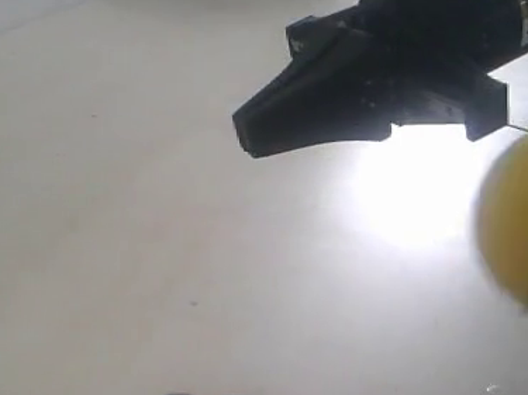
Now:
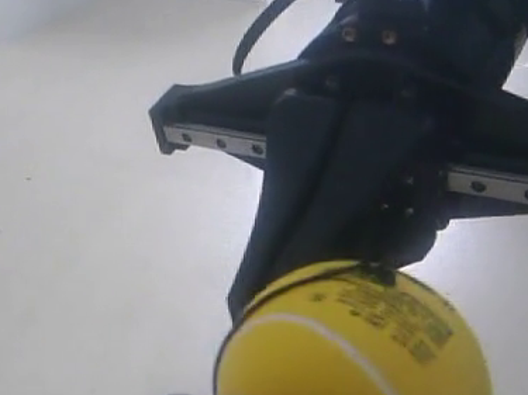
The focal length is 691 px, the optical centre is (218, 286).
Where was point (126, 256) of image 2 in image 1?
[164, 187]
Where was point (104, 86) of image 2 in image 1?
[175, 46]
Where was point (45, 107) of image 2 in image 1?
[120, 58]
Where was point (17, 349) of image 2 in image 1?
[62, 242]
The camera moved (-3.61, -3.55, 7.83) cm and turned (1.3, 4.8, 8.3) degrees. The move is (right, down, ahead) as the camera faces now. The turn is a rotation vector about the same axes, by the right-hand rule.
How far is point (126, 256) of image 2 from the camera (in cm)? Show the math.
Match in image 1: (164, 187)
Lens distortion: small
With the camera's turn undone = (164, 187) rotated by (-1.3, -4.8, -8.3) degrees = (93, 215)
Parallax in y = 215 − 256 = -41 px
Pixels from centre = 215 − 286 = -71 px
Depth = (focal length × move down − pixels from centre × move ahead) ÷ parallax = (691 × (-3.55) − (-71) × 7.83) ÷ (-41) = (-2453.05 − (-555.93)) ÷ (-41) = -1897.12 ÷ (-41) = 46.3 cm
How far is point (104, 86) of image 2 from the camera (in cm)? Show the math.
Match in image 1: (175, 46)
Lens distortion: small
With the camera's turn undone = (175, 46) rotated by (-1.3, -4.8, -8.3) degrees = (84, 74)
Parallax in x = 84 − 104 = -20 px
Pixels from centre = 84 − 218 = -134 px
Depth = (focal length × move right − pixels from centre × move ahead) ÷ parallax = (691 × (-3.61) − (-134) × 7.83) ÷ (-20) = (-2494.51 − (-1049.22)) ÷ (-20) = -1445.29 ÷ (-20) = 72.3 cm
